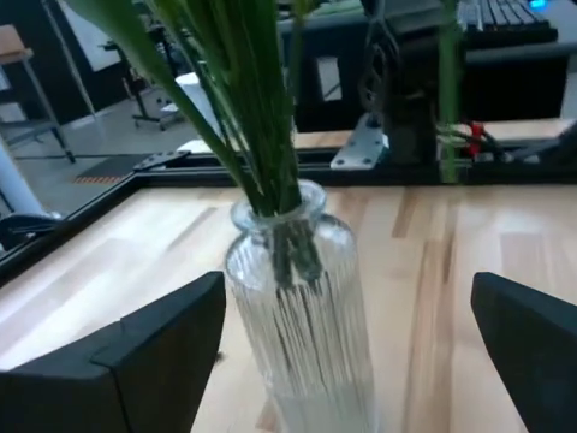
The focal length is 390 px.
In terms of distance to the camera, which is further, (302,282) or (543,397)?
(302,282)

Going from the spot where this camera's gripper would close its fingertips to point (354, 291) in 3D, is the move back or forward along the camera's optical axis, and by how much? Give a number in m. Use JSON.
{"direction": "forward", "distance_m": 0.047}

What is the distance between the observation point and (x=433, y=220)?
13.38 inches

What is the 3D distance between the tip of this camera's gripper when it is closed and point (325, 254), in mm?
34

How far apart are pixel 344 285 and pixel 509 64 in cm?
57.8

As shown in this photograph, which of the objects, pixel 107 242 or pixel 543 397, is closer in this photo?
pixel 543 397

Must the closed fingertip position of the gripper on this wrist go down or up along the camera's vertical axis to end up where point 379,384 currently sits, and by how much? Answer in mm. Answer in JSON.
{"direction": "down", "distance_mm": 74}

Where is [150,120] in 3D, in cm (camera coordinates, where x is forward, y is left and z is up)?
(431.8, 147.5, 103.1)

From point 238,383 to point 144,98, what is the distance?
205.90 inches

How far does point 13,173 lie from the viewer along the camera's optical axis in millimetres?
2501

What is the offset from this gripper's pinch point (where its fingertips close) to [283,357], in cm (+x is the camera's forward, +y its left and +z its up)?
(4.4, 2.0, -3.5)

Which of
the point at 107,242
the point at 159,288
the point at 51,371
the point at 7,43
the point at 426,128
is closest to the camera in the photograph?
the point at 51,371

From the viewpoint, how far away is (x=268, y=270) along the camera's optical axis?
13.8cm

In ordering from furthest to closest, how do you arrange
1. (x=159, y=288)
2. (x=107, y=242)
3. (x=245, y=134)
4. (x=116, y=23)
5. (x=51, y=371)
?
(x=107, y=242) → (x=159, y=288) → (x=245, y=134) → (x=116, y=23) → (x=51, y=371)

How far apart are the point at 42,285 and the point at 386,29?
396 mm

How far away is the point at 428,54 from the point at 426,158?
0.104 metres

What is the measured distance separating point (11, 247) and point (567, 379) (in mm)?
509

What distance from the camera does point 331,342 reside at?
153 mm

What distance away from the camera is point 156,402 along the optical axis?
0.072 m

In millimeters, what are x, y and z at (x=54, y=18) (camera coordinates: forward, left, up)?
(4221, 2425, 2060)

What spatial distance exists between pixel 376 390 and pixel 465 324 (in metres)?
0.073

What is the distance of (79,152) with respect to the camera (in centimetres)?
396.3

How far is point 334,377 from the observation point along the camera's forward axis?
0.532ft

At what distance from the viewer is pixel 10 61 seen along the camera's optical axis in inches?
126.31

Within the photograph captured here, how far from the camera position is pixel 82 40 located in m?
4.475

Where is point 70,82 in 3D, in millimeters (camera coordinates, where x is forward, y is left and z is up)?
(4399, 2365, 1459)
